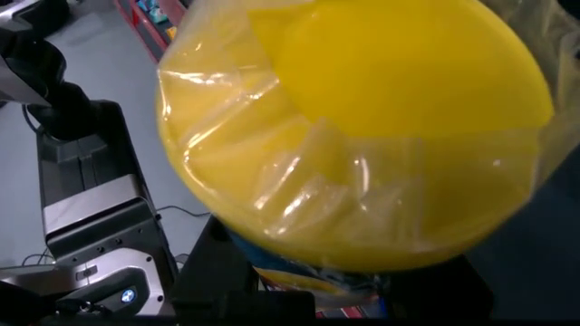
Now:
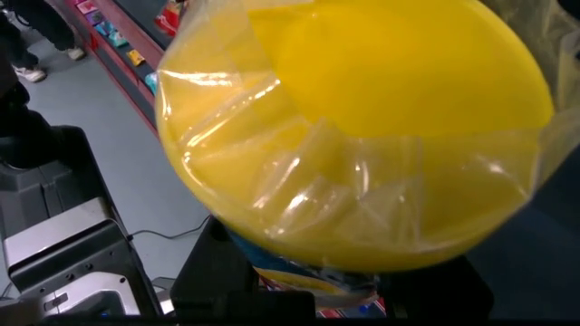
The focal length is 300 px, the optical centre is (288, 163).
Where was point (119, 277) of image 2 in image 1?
[145, 256]
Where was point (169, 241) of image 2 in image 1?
[194, 218]
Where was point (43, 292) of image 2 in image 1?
[75, 261]
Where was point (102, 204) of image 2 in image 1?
[134, 181]
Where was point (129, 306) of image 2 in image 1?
[153, 285]
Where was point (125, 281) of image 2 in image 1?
[151, 260]
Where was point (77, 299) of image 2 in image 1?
[106, 272]
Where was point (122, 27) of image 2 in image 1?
[164, 3]
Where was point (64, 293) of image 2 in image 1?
[94, 266]
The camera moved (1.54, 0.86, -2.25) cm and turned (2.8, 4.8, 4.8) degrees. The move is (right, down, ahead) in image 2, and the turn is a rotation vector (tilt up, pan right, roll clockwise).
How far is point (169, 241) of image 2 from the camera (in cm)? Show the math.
Match in image 1: (194, 218)
Lens distortion: small
Corrected for the turn = (194, 218) rotated by (-2.8, -4.8, -4.8) degrees = (170, 244)
Parallax in y = 244 − 241 = 3 px, too small to triangulate
Estimated depth ≈ 121.2 cm
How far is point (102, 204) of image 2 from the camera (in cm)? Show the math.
Match in image 1: (134, 181)
Lens distortion: small
Corrected for the turn = (134, 181) rotated by (-2.8, -4.8, -4.8) degrees = (103, 212)
Parallax in y = 212 − 204 = 8 px, too small to triangulate
Estimated depth ≈ 45.3 cm
